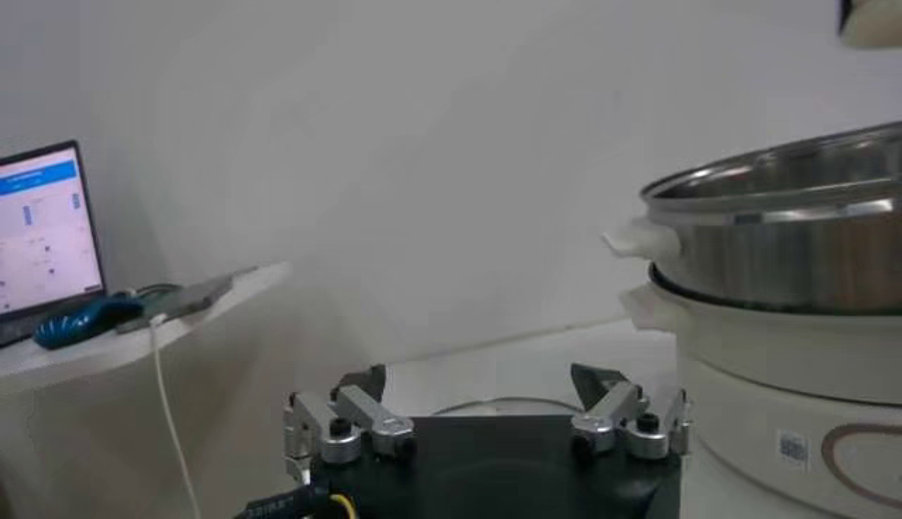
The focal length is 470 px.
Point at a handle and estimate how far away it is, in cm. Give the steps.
Position in the image: (646, 240)
Edges: (602, 239), (678, 239)
Span in pixels = 678 - 602 = 76 px
Actual span ≈ 6.0 cm
Distance from the camera = focal length · actual span / span in pixels = 470 · 6.0 / 76 = 37.1 cm
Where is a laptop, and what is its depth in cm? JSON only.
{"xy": [51, 272], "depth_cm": 70.5}
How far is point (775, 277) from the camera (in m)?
0.270
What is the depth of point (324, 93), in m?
0.704
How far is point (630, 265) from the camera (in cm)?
69.5
